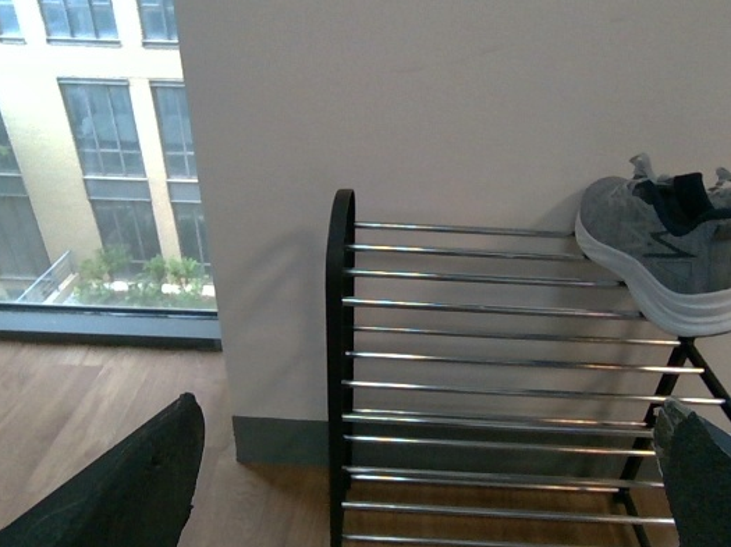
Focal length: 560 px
Prompt: The surface at <13, 203> is less than 800 mm from camera, true?
Options: Yes | No
Response: No

Prompt: From this vantage point, how far off is the surface at <274, 455>?
Options: 465 mm | 880 mm | 245 mm
Response: 880 mm

Prompt: The surface at <229, 144> or the surface at <515, 528>: which one is nearer the camera?
Options: the surface at <515, 528> | the surface at <229, 144>
Response: the surface at <229, 144>

Prompt: What depth does the camera see the surface at <34, 9> at?
Options: 594 mm | 1022 mm
Response: 1022 mm

Prompt: The surface at <255, 511> is how far from the camera?
Options: 1392 mm | 4021 mm | 2366 mm | 819 mm
Response: 819 mm

Prompt: Depth of the surface at <148, 60> from the viewer?
Options: 4814 mm | 2249 mm | 10302 mm | 1051 mm
Response: 1051 mm

